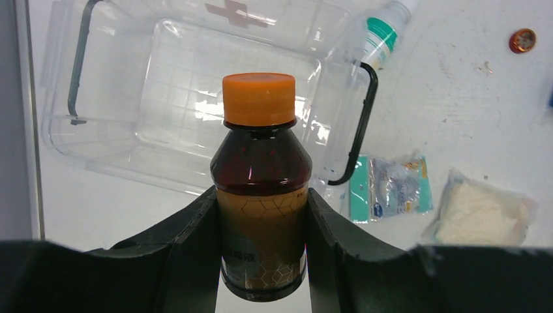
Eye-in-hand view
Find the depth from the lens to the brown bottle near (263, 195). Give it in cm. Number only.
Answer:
10.7
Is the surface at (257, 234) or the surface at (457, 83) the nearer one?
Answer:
surface at (257, 234)
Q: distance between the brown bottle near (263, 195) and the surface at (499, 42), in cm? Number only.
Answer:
36.8
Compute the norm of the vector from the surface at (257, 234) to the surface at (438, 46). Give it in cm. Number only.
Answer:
32.5
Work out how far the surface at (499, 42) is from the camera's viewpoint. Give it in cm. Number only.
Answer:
31.9
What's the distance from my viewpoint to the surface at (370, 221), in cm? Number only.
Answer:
33.0
